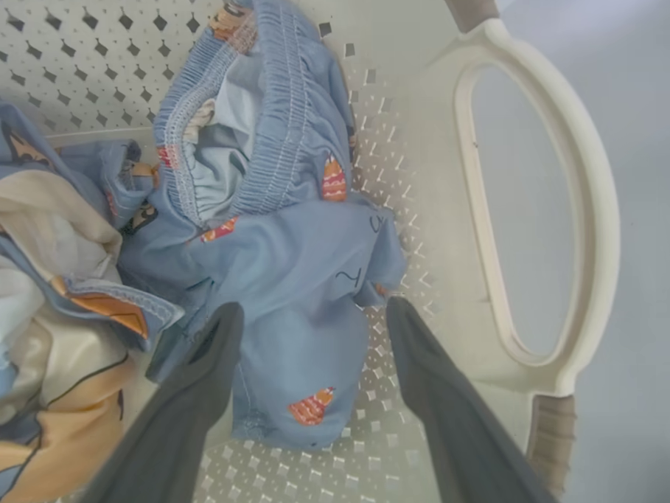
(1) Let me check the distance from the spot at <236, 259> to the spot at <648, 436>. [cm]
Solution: My estimate is 41.7 centimetres.
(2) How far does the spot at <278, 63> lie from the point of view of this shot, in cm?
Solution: I'd estimate 12.2 centimetres.
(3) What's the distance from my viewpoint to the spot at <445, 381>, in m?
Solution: Close to 0.072 metres.
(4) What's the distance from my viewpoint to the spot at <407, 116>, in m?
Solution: Its depth is about 0.132 metres.
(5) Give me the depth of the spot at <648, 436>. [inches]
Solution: 13.1 inches.
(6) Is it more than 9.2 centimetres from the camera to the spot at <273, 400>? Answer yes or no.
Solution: yes
